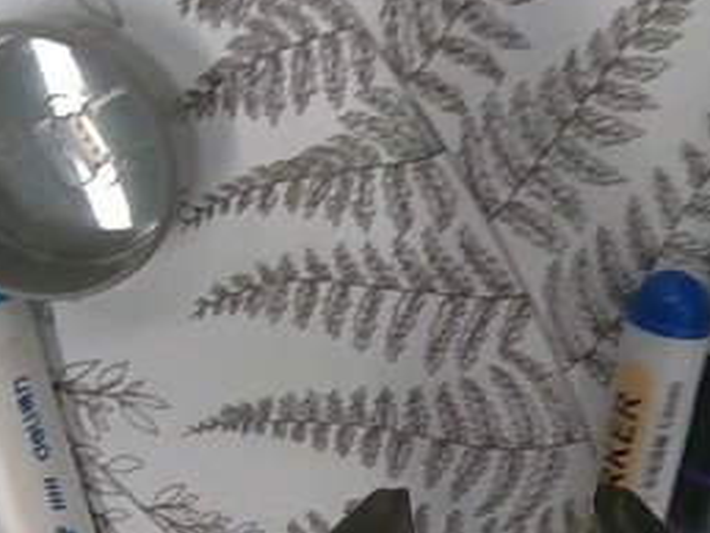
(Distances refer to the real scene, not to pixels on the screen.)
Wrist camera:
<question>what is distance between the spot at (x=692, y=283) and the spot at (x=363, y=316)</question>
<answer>about 4.5 cm</answer>
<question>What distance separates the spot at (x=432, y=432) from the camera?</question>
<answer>about 15.8 cm</answer>
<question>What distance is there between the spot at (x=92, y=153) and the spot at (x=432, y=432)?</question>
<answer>about 6.0 cm</answer>
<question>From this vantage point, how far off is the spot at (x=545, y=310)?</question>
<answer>about 15.1 cm</answer>
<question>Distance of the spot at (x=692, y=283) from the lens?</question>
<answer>about 14.2 cm</answer>
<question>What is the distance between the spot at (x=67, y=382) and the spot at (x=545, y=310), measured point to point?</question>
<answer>about 6.8 cm</answer>
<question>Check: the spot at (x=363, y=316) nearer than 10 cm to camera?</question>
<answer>no</answer>
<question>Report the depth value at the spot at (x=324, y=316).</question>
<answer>about 15.3 cm</answer>
